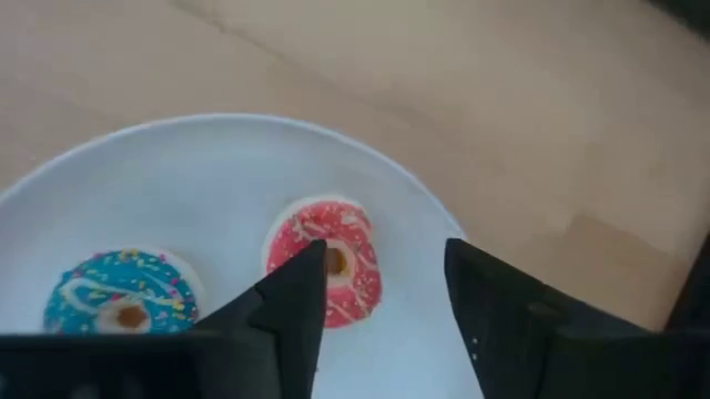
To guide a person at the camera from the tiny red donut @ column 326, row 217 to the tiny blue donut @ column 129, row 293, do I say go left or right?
left
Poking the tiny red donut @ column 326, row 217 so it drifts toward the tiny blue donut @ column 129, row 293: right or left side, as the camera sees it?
right
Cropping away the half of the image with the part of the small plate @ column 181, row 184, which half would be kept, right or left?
right
